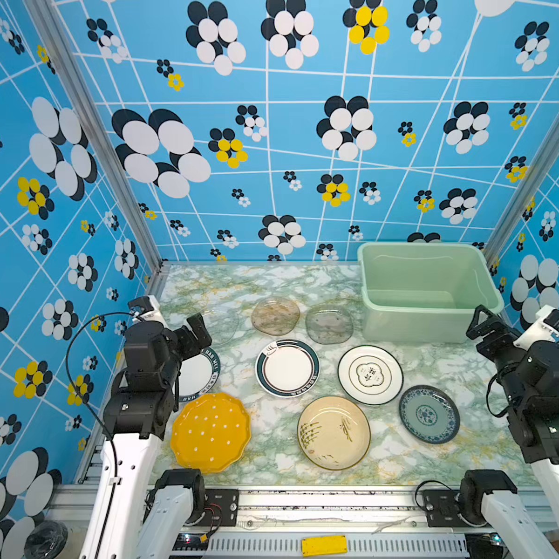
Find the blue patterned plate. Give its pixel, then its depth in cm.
(427, 412), 88.4 cm
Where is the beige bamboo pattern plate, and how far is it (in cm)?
(334, 432), 85.5 cm
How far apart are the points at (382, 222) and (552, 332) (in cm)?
65.8
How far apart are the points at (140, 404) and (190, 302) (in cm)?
65.8
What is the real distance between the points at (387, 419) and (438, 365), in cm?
22.6
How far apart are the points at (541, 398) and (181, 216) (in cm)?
104.3
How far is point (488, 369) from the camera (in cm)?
96.4
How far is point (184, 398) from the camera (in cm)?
90.3
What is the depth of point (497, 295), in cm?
88.7
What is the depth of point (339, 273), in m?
1.206
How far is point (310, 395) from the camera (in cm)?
91.7
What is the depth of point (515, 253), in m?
1.091
